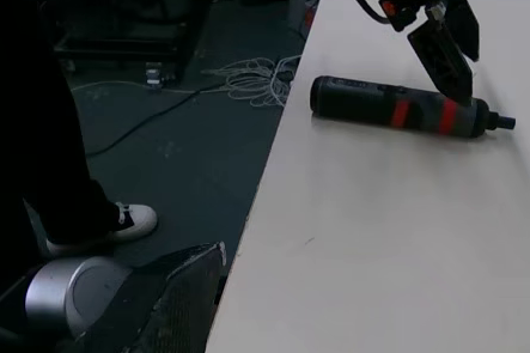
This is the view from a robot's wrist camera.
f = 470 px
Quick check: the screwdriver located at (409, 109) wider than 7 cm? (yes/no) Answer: no
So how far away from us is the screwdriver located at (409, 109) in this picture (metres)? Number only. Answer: 0.394
